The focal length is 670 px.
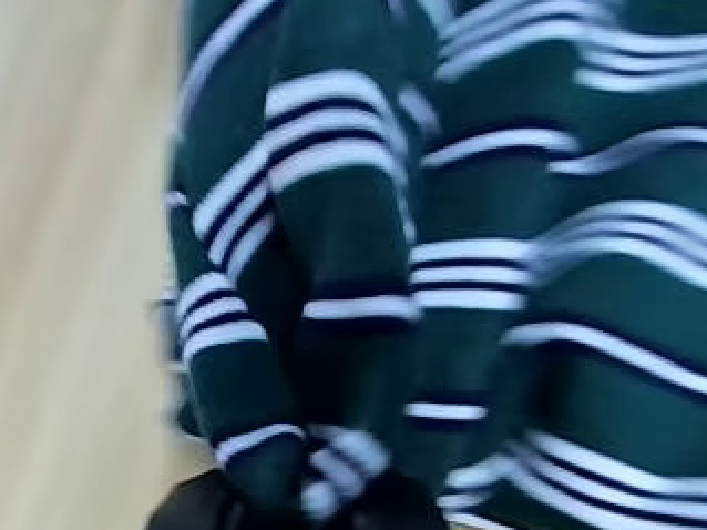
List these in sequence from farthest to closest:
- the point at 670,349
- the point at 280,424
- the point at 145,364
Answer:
the point at 145,364 > the point at 670,349 > the point at 280,424

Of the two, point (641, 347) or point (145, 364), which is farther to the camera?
point (145, 364)

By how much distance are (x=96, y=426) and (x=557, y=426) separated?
0.324ft

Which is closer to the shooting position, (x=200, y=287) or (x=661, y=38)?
(x=200, y=287)

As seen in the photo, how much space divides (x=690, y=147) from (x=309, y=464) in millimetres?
85

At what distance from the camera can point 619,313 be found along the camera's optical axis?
0.11m

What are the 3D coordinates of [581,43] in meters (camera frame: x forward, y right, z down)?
(0.135, 0.039, -0.037)

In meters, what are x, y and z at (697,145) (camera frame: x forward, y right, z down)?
(0.125, 0.056, -0.018)

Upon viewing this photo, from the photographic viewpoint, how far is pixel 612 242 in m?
0.12

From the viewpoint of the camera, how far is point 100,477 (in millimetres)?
137

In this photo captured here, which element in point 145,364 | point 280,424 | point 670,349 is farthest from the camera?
point 145,364

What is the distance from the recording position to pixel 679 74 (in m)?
0.13

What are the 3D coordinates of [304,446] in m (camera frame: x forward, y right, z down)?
(0.082, -0.006, 0.023)

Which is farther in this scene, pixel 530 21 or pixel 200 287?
pixel 530 21

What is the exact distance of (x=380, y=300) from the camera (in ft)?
0.32

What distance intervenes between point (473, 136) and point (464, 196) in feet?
0.04

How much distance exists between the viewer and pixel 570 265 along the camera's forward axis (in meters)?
0.12

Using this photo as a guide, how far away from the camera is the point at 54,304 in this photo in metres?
0.17

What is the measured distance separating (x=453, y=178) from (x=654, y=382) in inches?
1.89

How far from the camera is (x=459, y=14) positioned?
14.5cm

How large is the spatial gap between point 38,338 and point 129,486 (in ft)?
0.17

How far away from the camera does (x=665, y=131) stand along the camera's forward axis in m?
0.13
